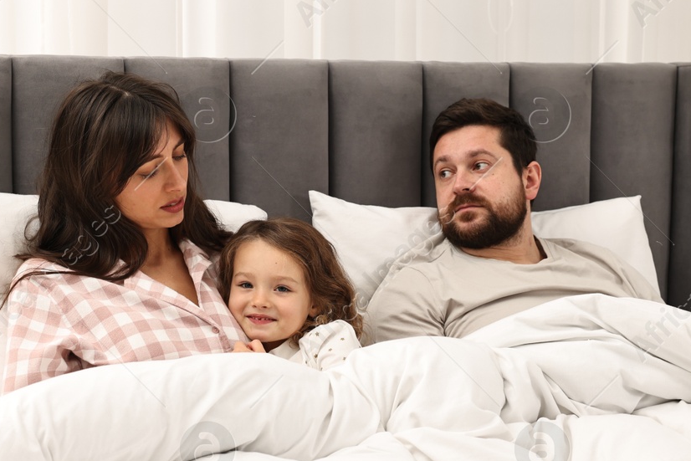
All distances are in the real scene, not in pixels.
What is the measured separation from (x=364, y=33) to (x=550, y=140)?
469mm

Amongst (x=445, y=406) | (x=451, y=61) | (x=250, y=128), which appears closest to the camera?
(x=445, y=406)

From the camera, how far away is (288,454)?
4.01 ft

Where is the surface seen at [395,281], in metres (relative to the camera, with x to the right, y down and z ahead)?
(0.09, 0.09, 1.86)

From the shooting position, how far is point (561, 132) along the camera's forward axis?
218 centimetres

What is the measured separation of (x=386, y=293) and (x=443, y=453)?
2.25 ft

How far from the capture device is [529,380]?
1417 mm

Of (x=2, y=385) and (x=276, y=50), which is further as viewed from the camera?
(x=276, y=50)

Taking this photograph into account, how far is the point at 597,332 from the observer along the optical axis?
61.3 inches

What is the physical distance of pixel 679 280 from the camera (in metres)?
2.29

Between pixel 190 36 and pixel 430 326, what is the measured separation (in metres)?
0.77

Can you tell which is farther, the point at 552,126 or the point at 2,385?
the point at 552,126

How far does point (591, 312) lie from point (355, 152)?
2.04 ft

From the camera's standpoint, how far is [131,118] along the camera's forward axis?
5.23ft

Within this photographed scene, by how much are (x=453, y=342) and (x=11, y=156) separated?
2.75ft

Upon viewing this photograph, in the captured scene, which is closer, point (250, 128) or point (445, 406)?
point (445, 406)

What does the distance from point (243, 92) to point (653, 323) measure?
852 mm

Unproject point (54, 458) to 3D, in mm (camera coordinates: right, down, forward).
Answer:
(-302, 237, 1069)

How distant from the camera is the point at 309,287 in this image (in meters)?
1.68

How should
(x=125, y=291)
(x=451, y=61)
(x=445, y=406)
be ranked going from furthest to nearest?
(x=451, y=61) → (x=125, y=291) → (x=445, y=406)

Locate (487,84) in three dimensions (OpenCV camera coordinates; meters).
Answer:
(0.29, -0.30, 2.12)

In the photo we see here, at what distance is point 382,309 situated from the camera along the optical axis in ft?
5.94

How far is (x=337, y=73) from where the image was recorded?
6.58 feet
